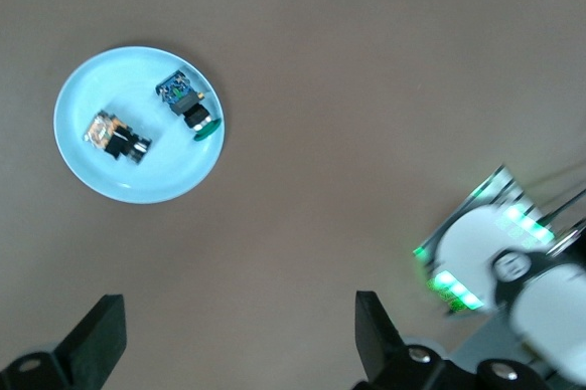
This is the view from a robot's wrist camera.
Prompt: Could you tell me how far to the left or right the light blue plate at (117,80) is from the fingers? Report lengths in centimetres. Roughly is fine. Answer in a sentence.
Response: The side-to-side move that centers the gripper on the light blue plate is 16 centimeters left.

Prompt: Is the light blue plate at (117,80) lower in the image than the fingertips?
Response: No.

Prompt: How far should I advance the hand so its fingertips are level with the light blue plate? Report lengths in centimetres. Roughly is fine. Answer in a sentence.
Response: Looking down the gripper's axis, the fingertips are behind the light blue plate by 28 centimeters.

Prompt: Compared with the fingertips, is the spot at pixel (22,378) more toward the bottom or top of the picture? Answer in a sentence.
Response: The spot at pixel (22,378) is nearer the bottom of the picture than the fingertips.

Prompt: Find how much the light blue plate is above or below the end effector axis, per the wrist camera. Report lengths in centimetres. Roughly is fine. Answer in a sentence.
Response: The vertical component of the light blue plate's offset from the gripper axis, in the wrist image, is 12 centimeters up.

